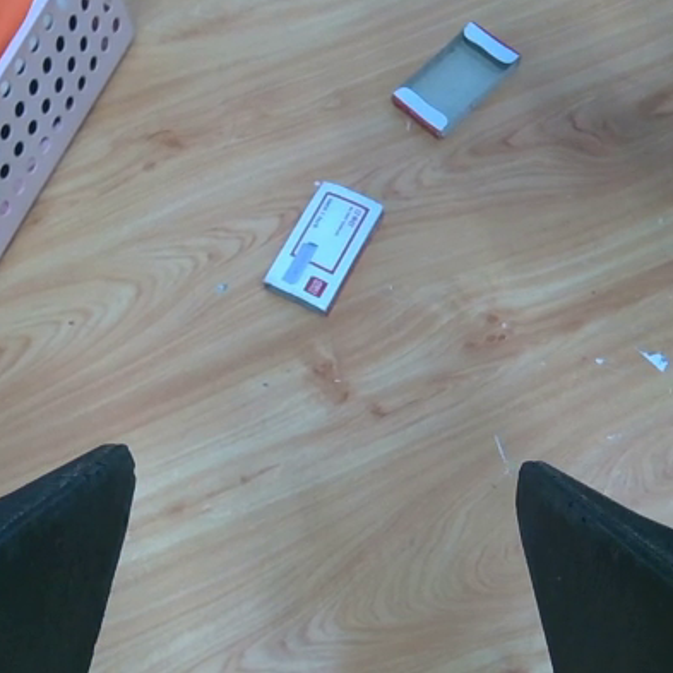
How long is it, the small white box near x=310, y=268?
69 millimetres

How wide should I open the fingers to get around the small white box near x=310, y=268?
37 millimetres

